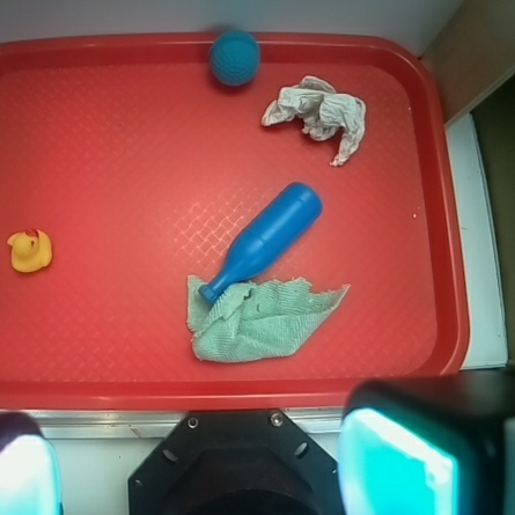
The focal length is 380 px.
Let's figure out how wide the blue plastic bowling pin is. Use a full sentence.
Answer: From the image, the width of the blue plastic bowling pin is estimated at 3cm.
how long is the blue plastic bowling pin
Use a full sentence.
Answer: A ruler laid along the blue plastic bowling pin would read about 11cm.
Kindly provide the distance between the blue plastic bowling pin @ [264, 240] and the ribbed red plastic tray @ [141, 139]. Use a full sentence.
Answer: The blue plastic bowling pin and the ribbed red plastic tray are 13cm apart.
